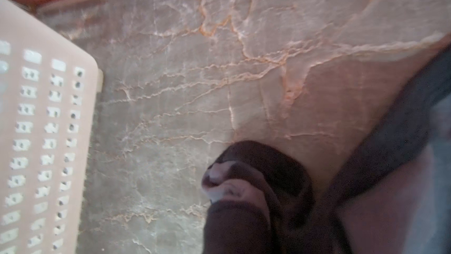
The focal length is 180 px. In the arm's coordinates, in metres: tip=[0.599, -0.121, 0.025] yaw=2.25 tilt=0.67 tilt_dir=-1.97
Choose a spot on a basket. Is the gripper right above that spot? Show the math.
Basket: at (41, 132)
Where the gripper would land: (256, 219)
Offset right in the picture ≈ -0.142 m
Offset up in the picture ≈ 0.049 m
Picture right, in the arm's axes = (cos(yaw), sin(yaw)) = (cos(2.25), sin(2.25)) = (-0.628, 0.778)
Picture up, in the arm's axes = (-sin(yaw), cos(yaw)) = (-0.778, -0.628)
Move = offset right × picture right + offset up × picture up = -0.142 × (-0.628, 0.778) + 0.049 × (-0.778, -0.628) = (0.051, -0.141) m
Goal = tip + move = (0.599, -0.121) + (0.051, -0.141) = (0.650, -0.262) m
Distance to move = √(0.051² + (-0.141)²) = 0.150 m
Lined up (within 0.02 m)? 0.150 ≥ 0.02, so no
